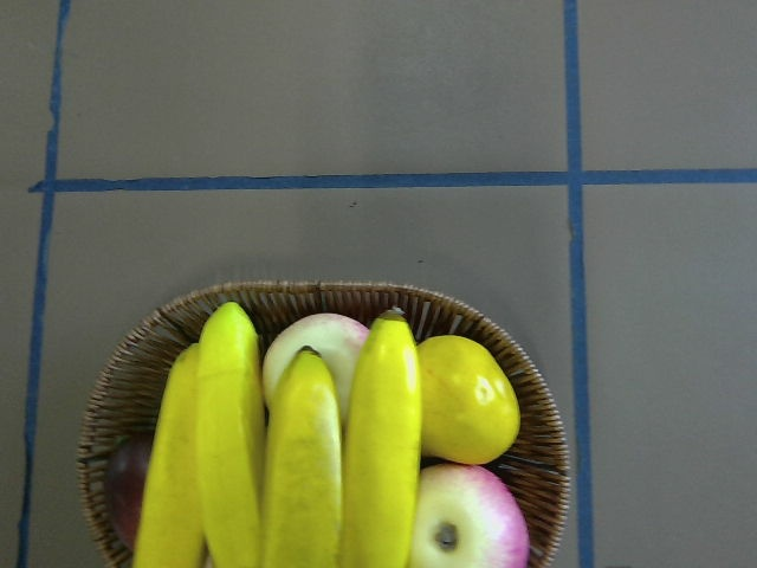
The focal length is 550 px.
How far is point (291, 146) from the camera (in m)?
0.41
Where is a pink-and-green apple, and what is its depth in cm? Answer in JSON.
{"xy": [468, 515], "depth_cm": 29.8}
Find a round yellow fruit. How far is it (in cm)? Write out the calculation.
Location: (471, 413)
Opposite edges: (467, 339), (472, 463)
Apparent size = sqrt((472 - 467)^2 + (463 - 339)^2) = 124 px
Physical size ≈ 7.1 cm
Distance from the camera = focal length * physical size / apparent size = 550 * 7.1 / 124 = 31.5 cm
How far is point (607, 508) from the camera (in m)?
0.37
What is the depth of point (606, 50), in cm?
39.8
